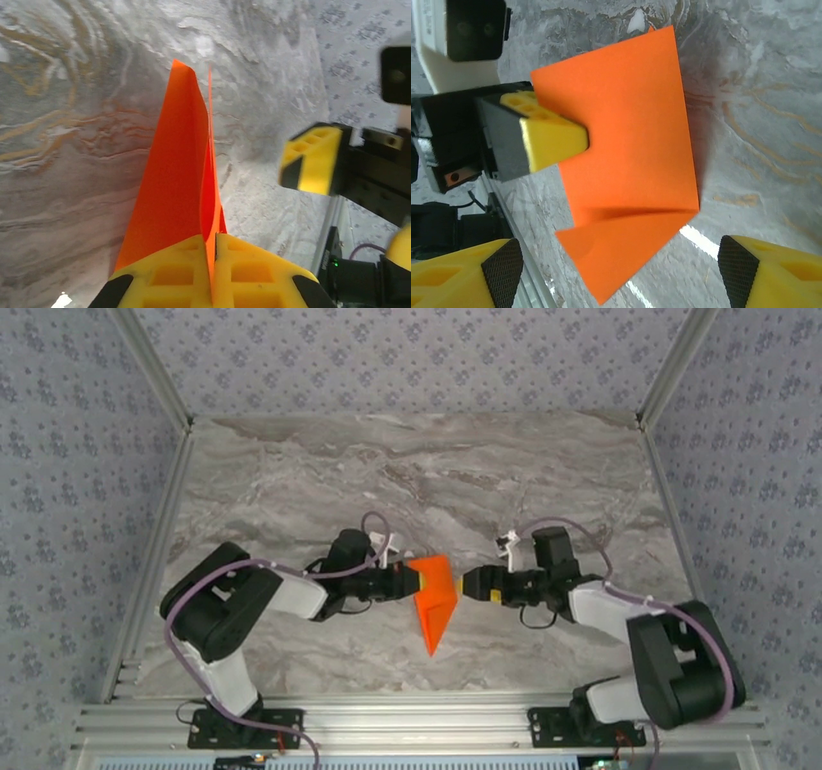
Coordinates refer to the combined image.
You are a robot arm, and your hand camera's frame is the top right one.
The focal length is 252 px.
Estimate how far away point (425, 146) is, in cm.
15.3
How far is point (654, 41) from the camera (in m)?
0.121
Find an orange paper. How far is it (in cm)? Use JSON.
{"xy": [623, 147], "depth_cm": 14.8}
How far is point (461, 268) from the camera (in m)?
0.069
